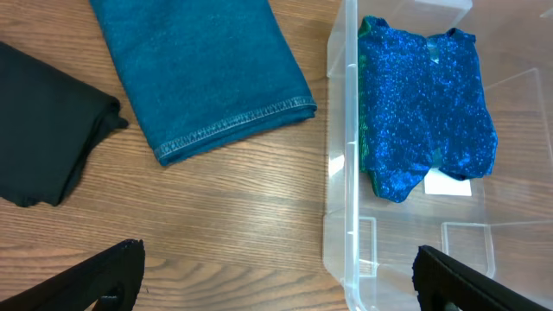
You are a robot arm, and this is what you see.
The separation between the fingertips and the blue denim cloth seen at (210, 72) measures 29 centimetres.
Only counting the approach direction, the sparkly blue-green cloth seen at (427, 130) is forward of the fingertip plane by 30 centimetres.
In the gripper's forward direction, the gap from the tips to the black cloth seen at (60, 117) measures 23 centimetres.
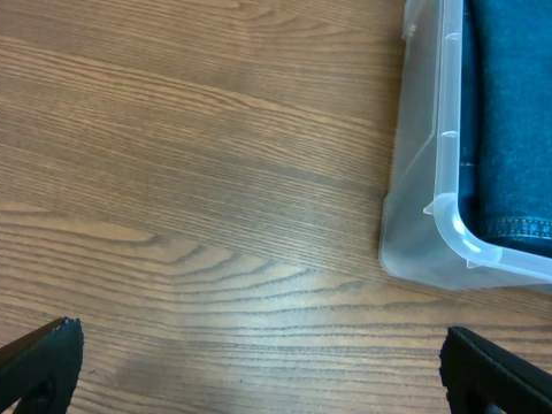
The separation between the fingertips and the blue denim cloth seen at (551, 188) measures 24 centimetres.
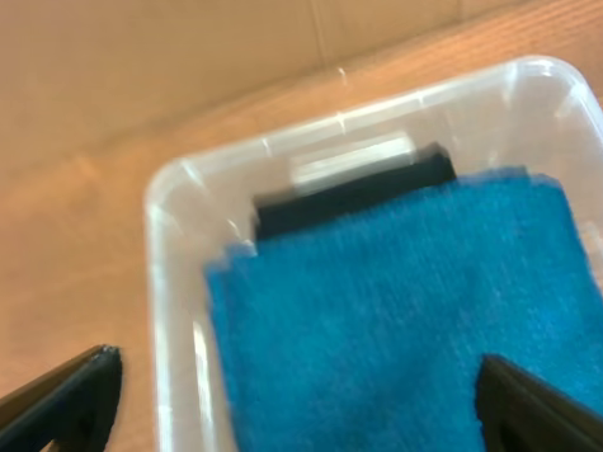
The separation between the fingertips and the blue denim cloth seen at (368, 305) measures 13 centimetres.
